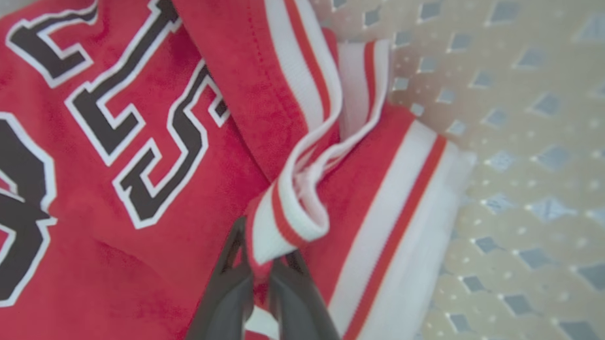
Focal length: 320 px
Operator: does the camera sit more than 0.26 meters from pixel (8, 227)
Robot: no
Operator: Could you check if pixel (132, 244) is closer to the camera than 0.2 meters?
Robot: yes
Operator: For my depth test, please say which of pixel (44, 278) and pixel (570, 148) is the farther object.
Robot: pixel (44, 278)
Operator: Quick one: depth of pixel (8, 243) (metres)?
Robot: 0.107
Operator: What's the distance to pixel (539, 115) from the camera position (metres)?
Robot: 0.084
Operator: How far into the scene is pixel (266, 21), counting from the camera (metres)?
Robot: 0.110
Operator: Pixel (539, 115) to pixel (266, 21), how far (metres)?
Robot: 0.084
